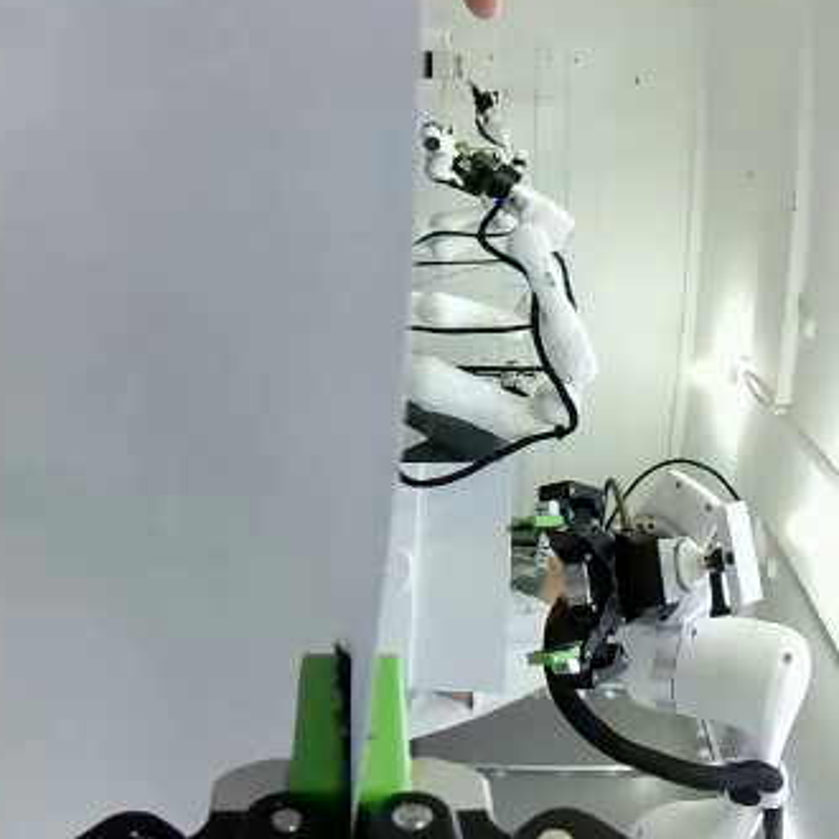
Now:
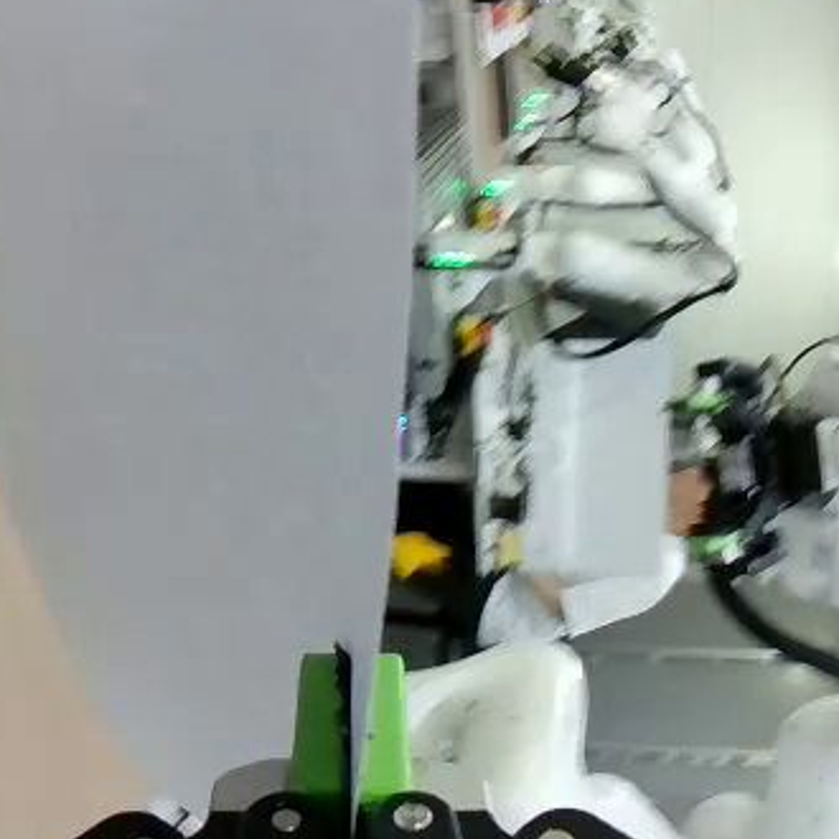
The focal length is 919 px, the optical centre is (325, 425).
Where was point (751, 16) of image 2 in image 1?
[608, 142]
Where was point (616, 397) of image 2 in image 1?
[456, 521]
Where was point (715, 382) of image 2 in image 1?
[557, 504]
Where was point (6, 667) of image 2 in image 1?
out of view
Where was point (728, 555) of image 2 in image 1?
[571, 667]
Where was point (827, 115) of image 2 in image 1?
[679, 239]
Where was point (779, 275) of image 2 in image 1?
[617, 401]
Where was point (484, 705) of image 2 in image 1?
hidden
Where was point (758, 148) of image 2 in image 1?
[609, 271]
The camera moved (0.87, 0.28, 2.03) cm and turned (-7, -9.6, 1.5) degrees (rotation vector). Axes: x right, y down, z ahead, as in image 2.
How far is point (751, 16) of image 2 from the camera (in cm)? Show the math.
Same point in image 1: (608, 142)
Lens distortion: too large to triangulate
Estimated depth ≈ 412.9 cm
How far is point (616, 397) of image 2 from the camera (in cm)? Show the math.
Same point in image 1: (456, 521)
Lens distortion: too large to triangulate
Estimated depth ≈ 233.1 cm
